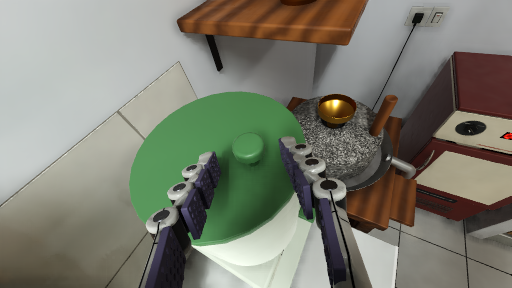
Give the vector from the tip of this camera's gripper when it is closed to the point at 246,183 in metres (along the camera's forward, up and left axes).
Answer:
(0.039, -0.022, 0.004)

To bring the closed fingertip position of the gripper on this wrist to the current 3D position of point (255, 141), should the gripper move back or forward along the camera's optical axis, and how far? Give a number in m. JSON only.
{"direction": "forward", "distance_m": 0.031}

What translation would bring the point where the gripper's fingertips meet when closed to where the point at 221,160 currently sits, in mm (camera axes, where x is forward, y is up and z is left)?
(61, -1, 33)

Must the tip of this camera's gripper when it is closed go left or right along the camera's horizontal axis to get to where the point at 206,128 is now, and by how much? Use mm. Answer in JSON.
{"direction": "left", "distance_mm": 58}

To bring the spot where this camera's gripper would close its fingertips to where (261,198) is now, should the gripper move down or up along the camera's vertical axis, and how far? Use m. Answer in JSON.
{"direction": "down", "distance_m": 0.033}

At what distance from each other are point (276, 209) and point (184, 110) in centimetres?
19.2

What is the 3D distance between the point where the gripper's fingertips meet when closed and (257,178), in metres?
0.045

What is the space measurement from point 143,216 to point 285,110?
0.635 feet

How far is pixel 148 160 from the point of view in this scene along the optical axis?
0.739ft

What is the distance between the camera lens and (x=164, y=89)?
0.364 meters

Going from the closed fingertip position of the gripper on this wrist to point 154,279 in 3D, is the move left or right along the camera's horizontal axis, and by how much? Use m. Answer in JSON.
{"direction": "left", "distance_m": 0.029}

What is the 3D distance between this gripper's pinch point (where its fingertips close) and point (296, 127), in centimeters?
9.7

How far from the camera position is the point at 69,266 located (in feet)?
1.003

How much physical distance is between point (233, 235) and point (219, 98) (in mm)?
189

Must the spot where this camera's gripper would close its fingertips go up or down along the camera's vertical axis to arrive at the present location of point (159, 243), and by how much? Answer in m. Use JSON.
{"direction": "down", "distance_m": 0.024}

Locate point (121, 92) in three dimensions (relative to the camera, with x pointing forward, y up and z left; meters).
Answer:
(0.301, 0.082, 0.213)

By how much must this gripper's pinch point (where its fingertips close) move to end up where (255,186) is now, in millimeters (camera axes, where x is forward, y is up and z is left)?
(36, -24, -5)

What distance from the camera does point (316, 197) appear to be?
0.089m

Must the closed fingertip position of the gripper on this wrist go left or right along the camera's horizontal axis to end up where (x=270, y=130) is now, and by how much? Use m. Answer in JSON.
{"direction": "right", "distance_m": 0.023}

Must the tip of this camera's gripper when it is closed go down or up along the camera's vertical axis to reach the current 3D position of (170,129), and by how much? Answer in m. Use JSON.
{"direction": "up", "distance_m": 0.037}
